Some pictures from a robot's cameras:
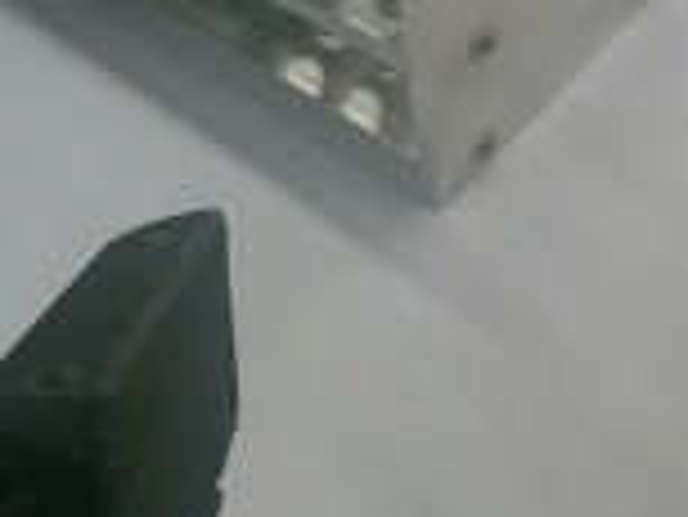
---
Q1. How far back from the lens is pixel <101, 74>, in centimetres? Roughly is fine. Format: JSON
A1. {"result_cm": 26}

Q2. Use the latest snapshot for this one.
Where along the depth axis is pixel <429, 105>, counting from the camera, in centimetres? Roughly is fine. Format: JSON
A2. {"result_cm": 20}

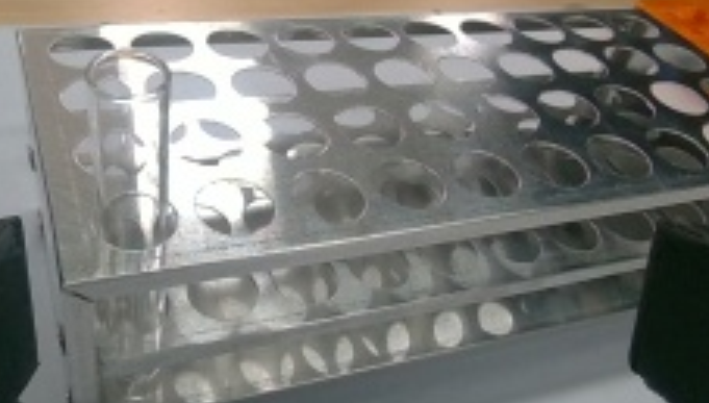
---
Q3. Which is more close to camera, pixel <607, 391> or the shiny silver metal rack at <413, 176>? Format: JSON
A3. {"result": "shiny silver metal rack at <413, 176>"}

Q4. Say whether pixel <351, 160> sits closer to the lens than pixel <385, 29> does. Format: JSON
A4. {"result": true}

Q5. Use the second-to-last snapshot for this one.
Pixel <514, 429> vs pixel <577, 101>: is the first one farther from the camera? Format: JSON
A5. {"result": false}

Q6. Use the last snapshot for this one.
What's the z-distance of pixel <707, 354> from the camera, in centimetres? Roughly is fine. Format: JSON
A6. {"result_cm": 9}

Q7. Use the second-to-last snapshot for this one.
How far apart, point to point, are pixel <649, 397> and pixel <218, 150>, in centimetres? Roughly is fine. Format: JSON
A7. {"result_cm": 12}

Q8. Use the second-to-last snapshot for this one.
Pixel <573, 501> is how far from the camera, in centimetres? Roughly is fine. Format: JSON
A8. {"result_cm": 18}

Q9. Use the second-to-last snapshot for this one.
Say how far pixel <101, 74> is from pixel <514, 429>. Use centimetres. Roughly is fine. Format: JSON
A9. {"result_cm": 14}

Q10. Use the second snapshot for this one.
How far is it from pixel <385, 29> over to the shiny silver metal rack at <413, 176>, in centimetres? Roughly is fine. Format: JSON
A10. {"result_cm": 8}

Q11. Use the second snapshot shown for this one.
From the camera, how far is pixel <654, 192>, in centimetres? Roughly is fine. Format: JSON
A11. {"result_cm": 20}

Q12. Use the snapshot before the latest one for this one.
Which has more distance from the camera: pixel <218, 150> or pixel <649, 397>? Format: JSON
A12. {"result": "pixel <218, 150>"}

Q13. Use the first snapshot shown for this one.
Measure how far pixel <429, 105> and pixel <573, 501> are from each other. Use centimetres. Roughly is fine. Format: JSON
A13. {"result_cm": 8}

